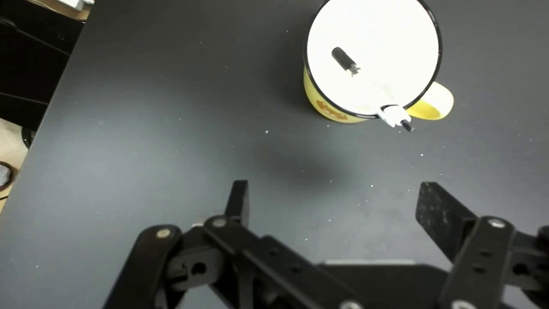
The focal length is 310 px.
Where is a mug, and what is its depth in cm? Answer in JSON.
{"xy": [386, 31], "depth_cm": 23.7}
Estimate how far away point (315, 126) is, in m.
0.306
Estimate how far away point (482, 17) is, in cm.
30.3
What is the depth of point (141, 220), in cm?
30.9
